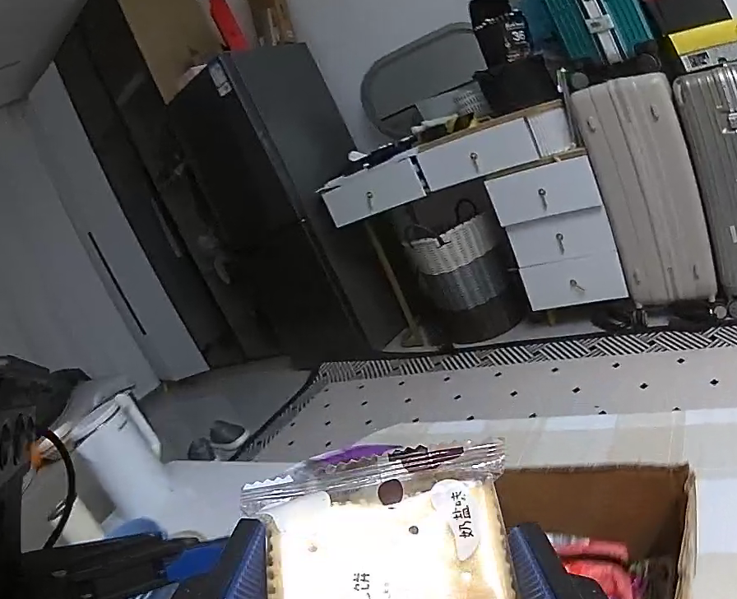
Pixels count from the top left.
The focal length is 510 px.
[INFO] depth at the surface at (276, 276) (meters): 2.4
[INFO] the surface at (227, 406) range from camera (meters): 2.6
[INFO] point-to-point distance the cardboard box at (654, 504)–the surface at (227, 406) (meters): 2.5
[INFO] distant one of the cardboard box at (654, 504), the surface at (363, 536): cardboard box at (654, 504)
